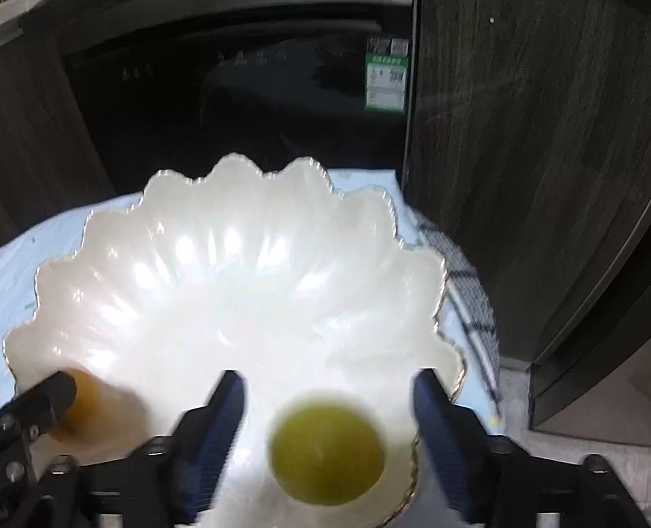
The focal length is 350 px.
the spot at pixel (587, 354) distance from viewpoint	0.433 meters
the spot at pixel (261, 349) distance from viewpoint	0.226 meters
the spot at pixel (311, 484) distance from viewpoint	0.154 meters
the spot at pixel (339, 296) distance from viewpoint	0.234 meters
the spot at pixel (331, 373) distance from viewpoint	0.208 meters
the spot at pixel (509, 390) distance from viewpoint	0.646 meters
